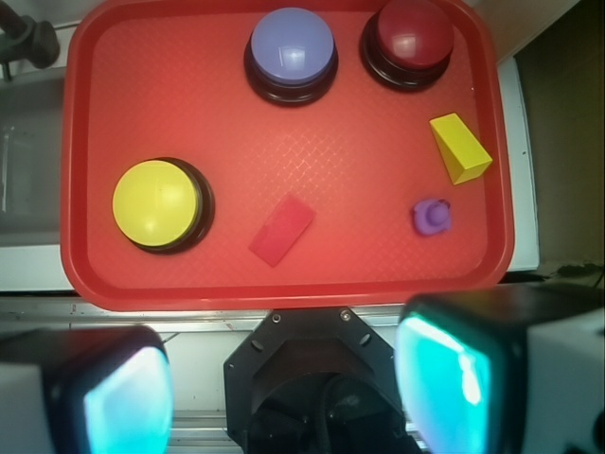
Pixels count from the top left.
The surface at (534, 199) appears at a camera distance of 0.294 m.
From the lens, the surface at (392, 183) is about 0.289 m away.
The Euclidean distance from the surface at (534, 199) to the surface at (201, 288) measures 0.334 m.
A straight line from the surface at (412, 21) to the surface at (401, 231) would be 0.185 m long.
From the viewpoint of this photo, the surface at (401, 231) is 0.287 m away.
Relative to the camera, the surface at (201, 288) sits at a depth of 0.280 m.
